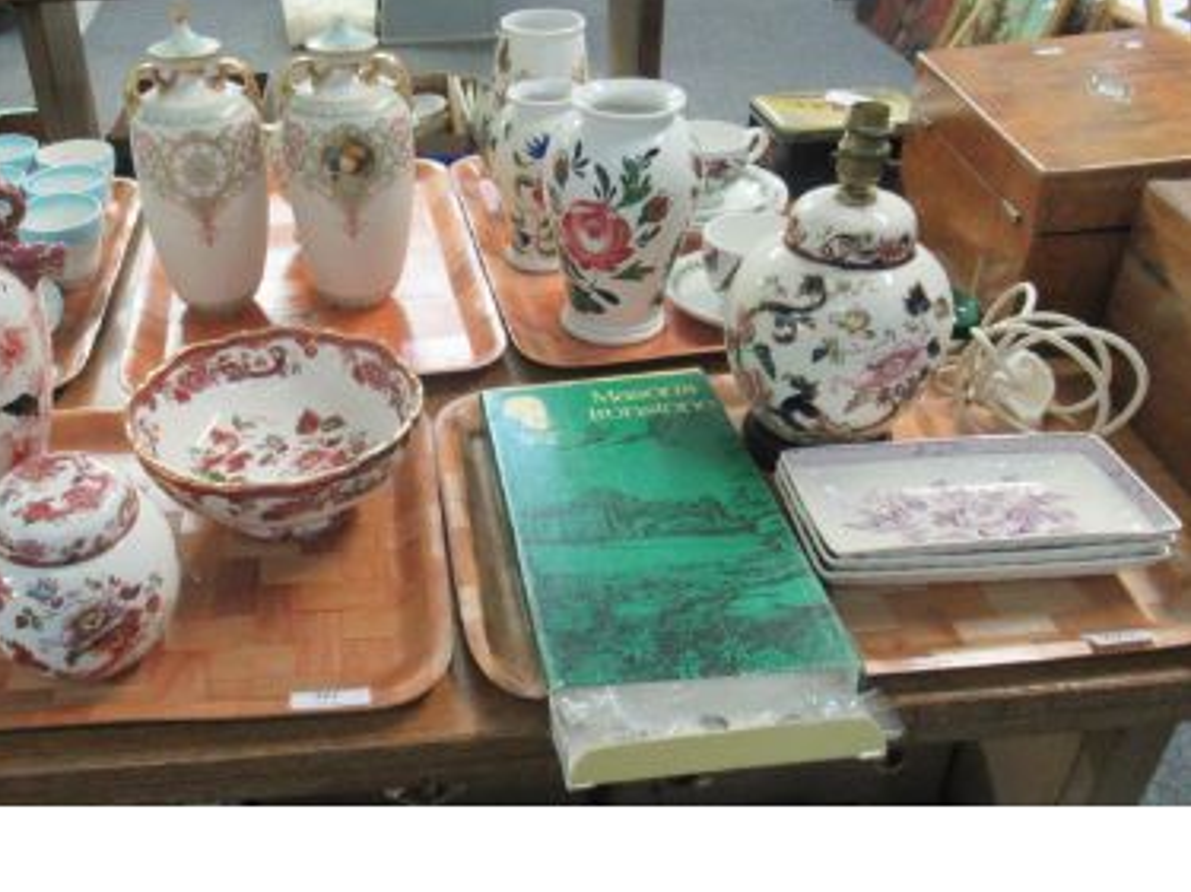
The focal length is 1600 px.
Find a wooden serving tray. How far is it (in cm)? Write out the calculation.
Position in the image: (287, 296)
Opposite edges: (134, 319), (484, 284)
Apparent span = sqrt((484 - 134)^2 + (319 - 284)^2) = 352 px
True span: about 30.8 cm
Distance = focal length * true span / apparent span = 1600 * 30.8 / 352 = 140.0 cm
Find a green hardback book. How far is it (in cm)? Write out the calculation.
Position in the image: (668, 585)
Opposite edges: (547, 385), (773, 760)
Apparent span = sqrt((773 - 547)^2 + (760 - 385)^2) = 438 px
True span: about 28.1 cm
Distance = focal length * true span / apparent span = 1600 * 28.1 / 438 = 102.6 cm
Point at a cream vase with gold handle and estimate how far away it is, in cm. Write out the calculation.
Position in the image: (201, 169)
Opposite edges: (179, 17), (223, 312)
Apparent span = sqrt((223 - 179)^2 + (312 - 17)^2) = 298 px
True span: about 24.3 cm
Distance = focal length * true span / apparent span = 1600 * 24.3 / 298 = 130.5 cm
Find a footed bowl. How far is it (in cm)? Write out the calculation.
Position in the image: (274, 426)
Opposite edges: (131, 446), (420, 407)
Apparent span = sqrt((420 - 131)^2 + (446 - 407)^2) = 292 px
True span: about 21.6 cm
Distance = focal length * true span / apparent span = 1600 * 21.6 / 292 = 118.4 cm
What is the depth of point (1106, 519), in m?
1.049
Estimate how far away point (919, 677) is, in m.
0.992
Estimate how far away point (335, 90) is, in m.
1.304
